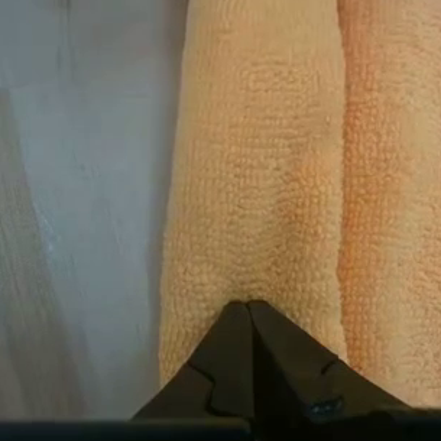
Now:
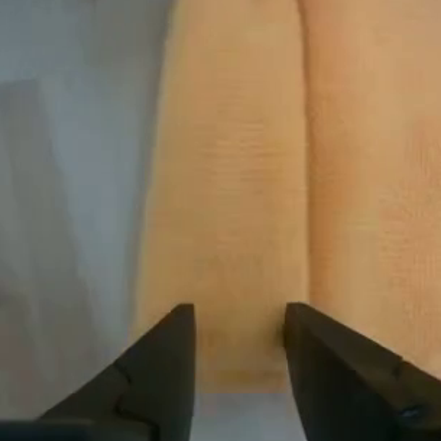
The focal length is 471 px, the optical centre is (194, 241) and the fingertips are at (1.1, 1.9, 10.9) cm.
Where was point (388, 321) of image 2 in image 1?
[432, 349]
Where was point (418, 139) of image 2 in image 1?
out of view
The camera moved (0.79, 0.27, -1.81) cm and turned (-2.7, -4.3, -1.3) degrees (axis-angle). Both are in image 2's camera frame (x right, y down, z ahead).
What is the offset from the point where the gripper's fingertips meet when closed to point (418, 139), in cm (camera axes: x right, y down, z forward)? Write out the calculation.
Same point in image 1: out of view, so can't triangulate
Depth: about 13.4 cm
Right of the camera = (x - centre x) * depth / focal length = (418 - 194) * 13.4 / 471 = 6.4 cm
Down from the camera = (y - centre y) * depth / focal length = (139 - 241) * 13.4 / 471 = -2.9 cm
From the fingertips = (right, down, depth) - fingertips = (6.4, -2.9, 13.4) - (1.1, 1.9, 10.9) = (5.3, -4.8, 2.5) cm
Between the fingers? no
